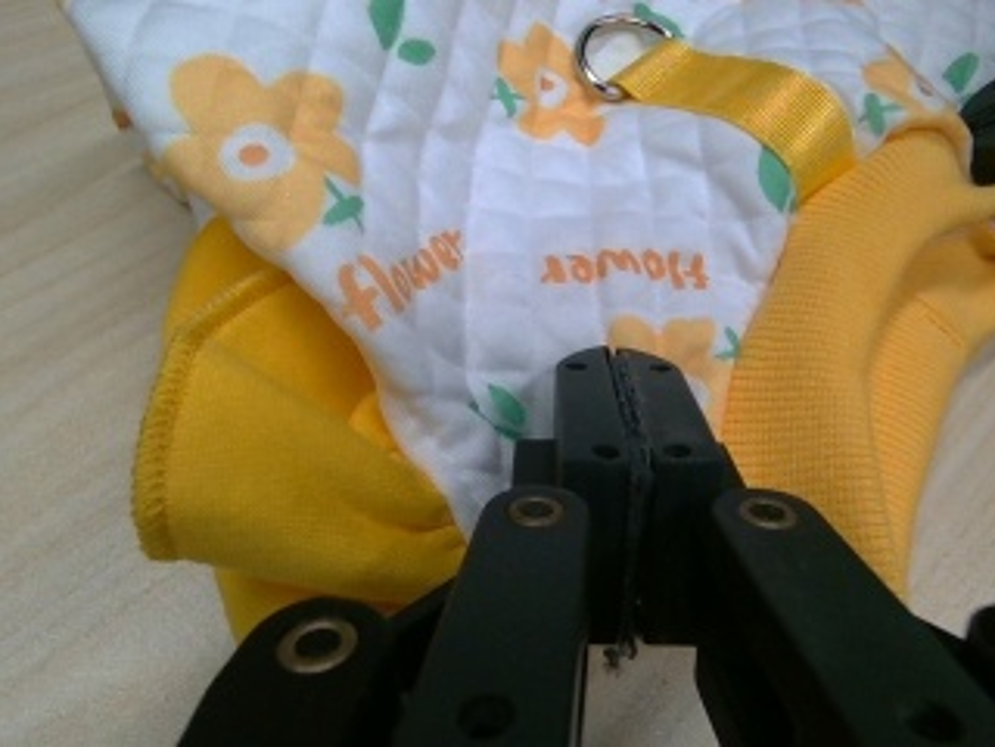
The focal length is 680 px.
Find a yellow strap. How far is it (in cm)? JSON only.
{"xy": [747, 91], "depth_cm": 11.2}
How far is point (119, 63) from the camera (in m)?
0.087
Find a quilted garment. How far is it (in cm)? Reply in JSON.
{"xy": [514, 222], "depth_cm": 10.4}
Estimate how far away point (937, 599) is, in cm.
11.9
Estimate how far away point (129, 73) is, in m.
0.086
